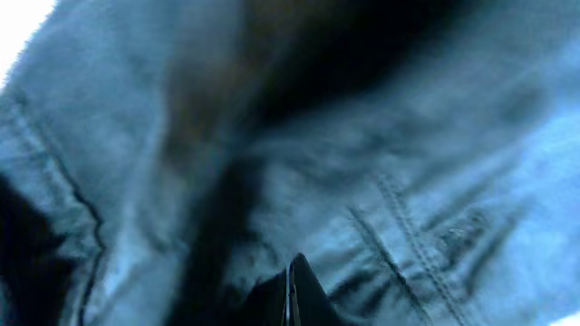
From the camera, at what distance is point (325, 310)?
61 mm

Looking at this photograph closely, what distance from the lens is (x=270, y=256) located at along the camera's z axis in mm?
140
